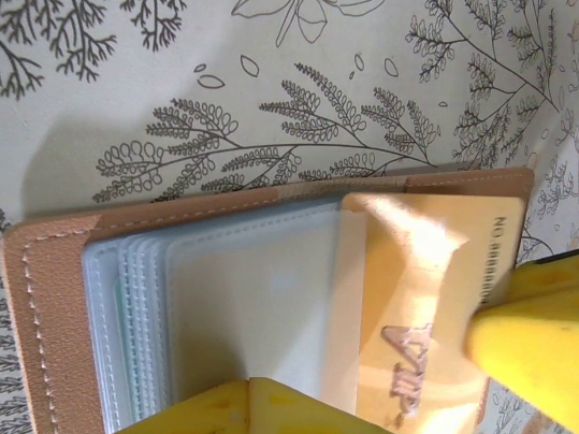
shift to point the jaws at the grey-blue pockets seen at column 248, row 278: 0.0 cm to the left, then 2.8 cm up
fingertips to the grey-blue pockets seen at column 248, row 278 along approach axis: 0.6 cm
the card holder seen at column 56, row 310 offset left or right of the gripper: 3.6 cm to the left
